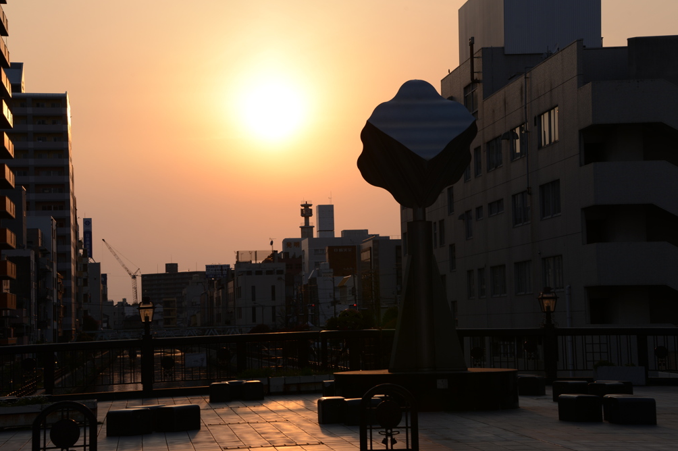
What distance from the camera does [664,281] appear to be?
1646 inches

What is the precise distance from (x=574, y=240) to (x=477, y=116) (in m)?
16.5

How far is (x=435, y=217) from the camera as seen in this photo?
68.1 metres

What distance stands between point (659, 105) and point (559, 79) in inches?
235

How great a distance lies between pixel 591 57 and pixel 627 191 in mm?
8293

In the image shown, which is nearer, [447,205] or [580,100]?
[580,100]

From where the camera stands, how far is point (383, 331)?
24391 millimetres

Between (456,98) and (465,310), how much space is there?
1592cm

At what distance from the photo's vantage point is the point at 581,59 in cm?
4463

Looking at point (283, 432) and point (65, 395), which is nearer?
point (283, 432)

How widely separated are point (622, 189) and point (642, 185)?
3.16ft

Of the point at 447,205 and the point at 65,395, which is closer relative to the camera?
the point at 65,395

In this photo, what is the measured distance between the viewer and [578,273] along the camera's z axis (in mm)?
44625

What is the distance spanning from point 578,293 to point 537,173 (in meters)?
8.46

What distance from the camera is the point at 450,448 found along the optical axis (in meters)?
12.4

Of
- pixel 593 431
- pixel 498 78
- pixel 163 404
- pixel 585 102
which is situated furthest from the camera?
pixel 498 78

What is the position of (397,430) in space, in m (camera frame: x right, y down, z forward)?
(0.98, 3.45, 14.14)

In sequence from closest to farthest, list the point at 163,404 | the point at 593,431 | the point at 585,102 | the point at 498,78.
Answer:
the point at 593,431 → the point at 163,404 → the point at 585,102 → the point at 498,78

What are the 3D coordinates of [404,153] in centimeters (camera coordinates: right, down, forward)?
(151, -166, 1941)

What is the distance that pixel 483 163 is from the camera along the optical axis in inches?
2280

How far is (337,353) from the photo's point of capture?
84.8 feet

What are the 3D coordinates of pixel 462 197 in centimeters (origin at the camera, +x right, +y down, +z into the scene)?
(910, -207, 6203)

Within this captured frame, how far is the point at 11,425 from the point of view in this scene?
16.3 m
